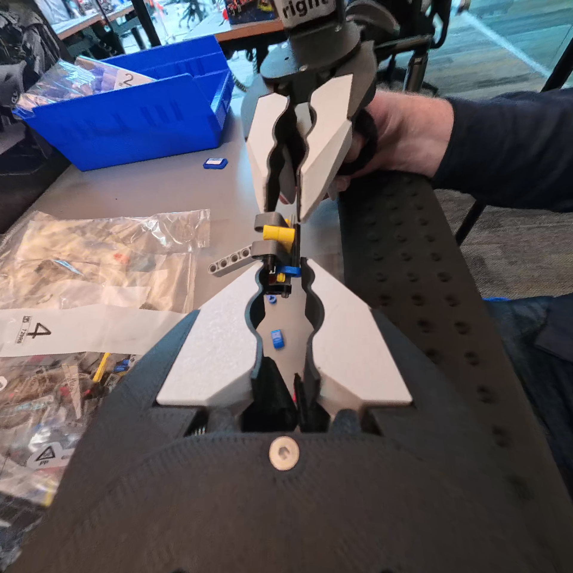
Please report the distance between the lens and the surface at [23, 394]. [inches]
About 6.9 in.

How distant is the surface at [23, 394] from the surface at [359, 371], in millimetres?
243 mm or so.

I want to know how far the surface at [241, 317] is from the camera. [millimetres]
It's roughly 90 mm from the lens.

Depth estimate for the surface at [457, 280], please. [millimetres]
I'd say 188 mm.

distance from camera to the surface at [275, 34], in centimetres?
The surface at [275, 34] sits about 117.1 cm away.

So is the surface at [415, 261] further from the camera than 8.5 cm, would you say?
Yes

